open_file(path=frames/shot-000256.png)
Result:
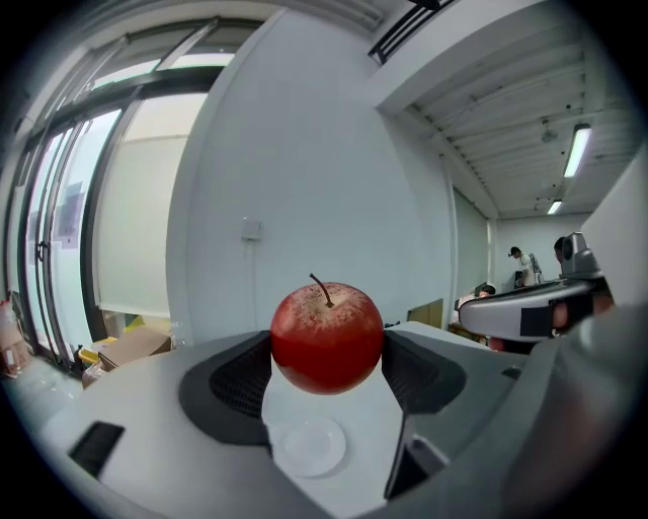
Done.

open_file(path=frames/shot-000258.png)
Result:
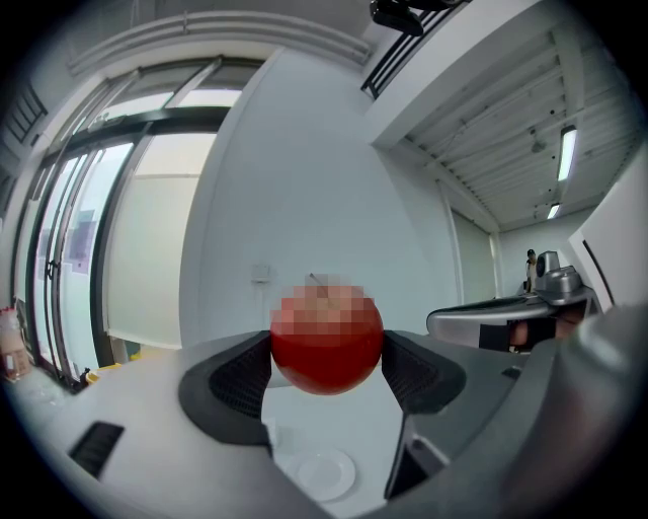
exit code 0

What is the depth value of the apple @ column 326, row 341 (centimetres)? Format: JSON {"answer_cm": 6.5}
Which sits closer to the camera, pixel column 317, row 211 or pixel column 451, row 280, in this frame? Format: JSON {"answer": "pixel column 317, row 211"}
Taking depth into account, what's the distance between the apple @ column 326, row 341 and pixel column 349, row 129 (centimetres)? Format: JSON {"answer_cm": 151.0}
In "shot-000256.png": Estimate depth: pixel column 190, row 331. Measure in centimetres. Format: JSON {"answer_cm": 48.4}
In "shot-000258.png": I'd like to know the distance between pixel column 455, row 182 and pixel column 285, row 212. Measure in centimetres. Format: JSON {"answer_cm": 232.8}
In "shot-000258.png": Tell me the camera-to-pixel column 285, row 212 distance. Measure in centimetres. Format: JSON {"answer_cm": 73.9}
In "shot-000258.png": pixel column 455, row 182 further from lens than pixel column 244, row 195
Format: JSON {"answer": true}
